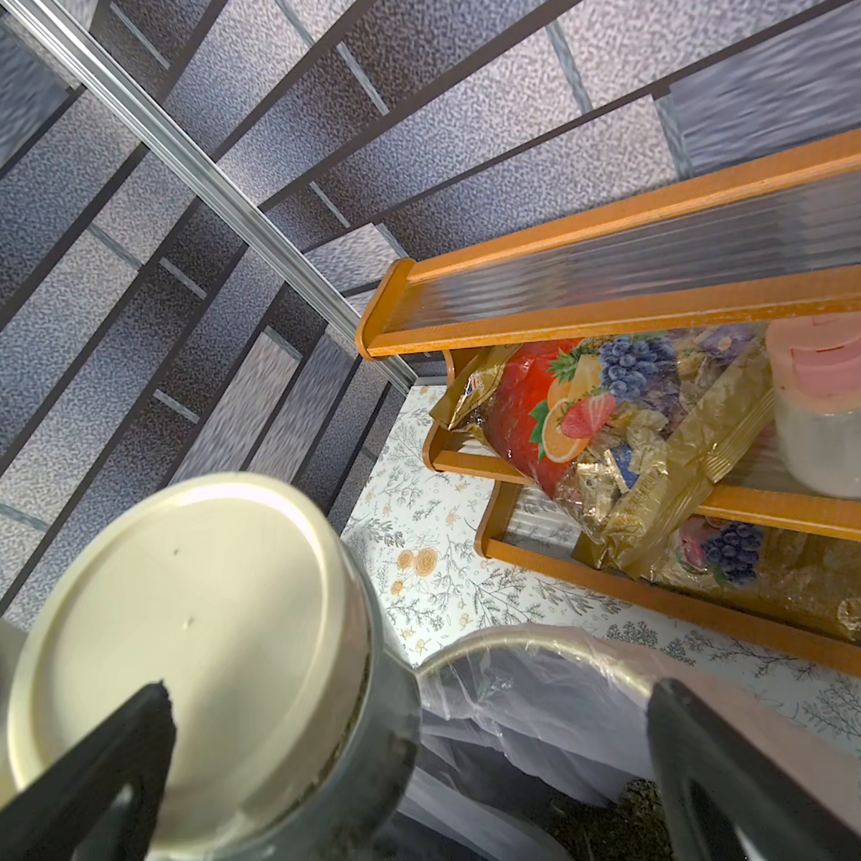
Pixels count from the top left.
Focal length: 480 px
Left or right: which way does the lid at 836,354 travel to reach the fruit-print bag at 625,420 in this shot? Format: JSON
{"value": "left"}
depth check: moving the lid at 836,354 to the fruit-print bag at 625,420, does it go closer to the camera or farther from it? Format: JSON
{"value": "farther"}
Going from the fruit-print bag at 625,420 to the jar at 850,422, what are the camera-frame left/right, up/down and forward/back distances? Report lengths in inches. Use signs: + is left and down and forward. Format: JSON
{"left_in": -3, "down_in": 0, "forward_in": -4}
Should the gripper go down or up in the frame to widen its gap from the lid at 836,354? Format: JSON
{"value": "down"}
